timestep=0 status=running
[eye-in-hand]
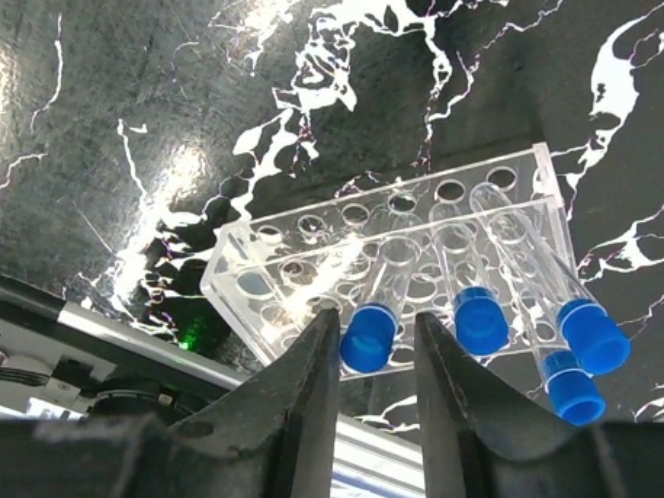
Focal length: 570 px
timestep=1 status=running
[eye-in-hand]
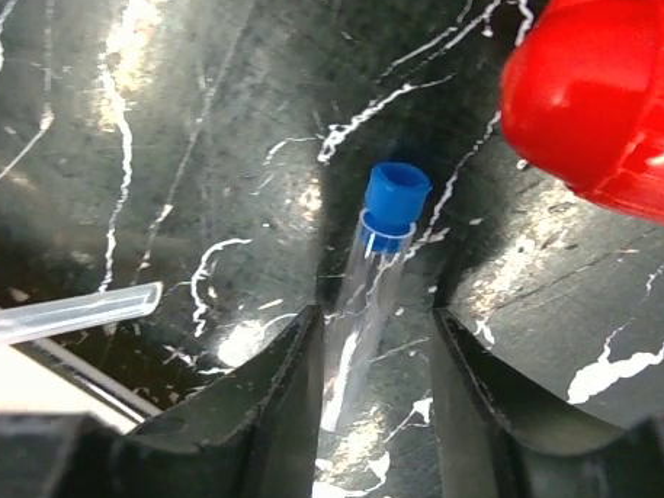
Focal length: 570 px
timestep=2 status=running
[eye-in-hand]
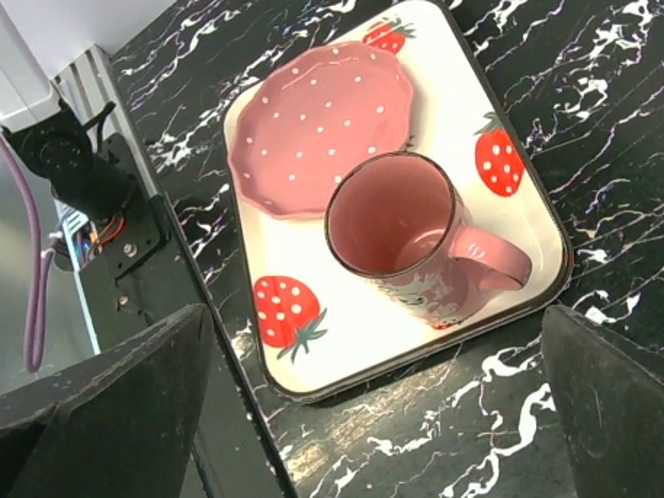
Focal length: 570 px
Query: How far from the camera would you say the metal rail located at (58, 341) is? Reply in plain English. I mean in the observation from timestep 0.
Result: The z-distance from the camera to the metal rail located at (58, 341) is 30.4 centimetres.
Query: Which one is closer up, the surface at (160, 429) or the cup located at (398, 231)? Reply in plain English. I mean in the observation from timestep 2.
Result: In the depth comparison of the surface at (160, 429) and the cup located at (398, 231), the closer one is the surface at (160, 429).
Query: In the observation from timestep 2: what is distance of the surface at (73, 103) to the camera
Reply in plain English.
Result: Along the camera's viewing axis, the surface at (73, 103) is 80.5 centimetres out.
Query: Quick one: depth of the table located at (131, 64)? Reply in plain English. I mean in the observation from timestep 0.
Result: Along the camera's viewing axis, the table located at (131, 64) is 19.7 centimetres out.
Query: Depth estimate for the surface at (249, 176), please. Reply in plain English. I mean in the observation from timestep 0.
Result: The surface at (249, 176) is at a depth of 22.4 centimetres.
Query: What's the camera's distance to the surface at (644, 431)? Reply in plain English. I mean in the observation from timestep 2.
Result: Along the camera's viewing axis, the surface at (644, 431) is 8.8 centimetres out.
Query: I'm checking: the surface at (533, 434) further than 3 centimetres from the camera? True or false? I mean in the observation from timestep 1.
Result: true
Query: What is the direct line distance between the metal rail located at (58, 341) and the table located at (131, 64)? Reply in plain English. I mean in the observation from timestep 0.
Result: In the real scene, the metal rail located at (58, 341) and the table located at (131, 64) are separated by 17.0 centimetres, point to point.
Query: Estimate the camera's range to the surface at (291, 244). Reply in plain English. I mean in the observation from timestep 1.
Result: The camera's distance to the surface at (291, 244) comes out to 14.7 centimetres.
